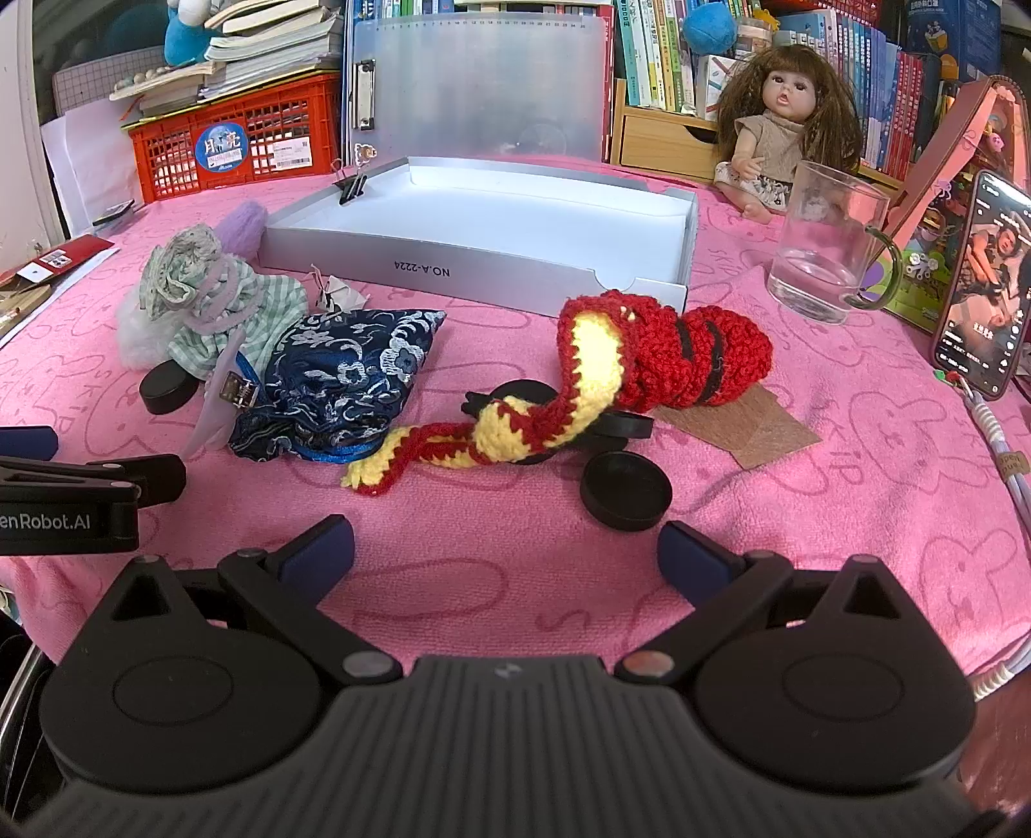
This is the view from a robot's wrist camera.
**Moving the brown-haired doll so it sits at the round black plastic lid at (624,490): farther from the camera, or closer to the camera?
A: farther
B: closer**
B

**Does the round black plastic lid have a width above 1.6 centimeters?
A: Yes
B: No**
A

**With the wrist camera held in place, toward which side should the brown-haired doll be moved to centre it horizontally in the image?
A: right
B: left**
B

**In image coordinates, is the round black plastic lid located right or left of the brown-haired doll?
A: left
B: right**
A

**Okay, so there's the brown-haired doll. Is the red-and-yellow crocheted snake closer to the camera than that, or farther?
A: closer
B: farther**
A

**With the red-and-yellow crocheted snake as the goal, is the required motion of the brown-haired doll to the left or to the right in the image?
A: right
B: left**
B

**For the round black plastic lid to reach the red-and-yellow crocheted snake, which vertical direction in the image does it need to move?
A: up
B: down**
A

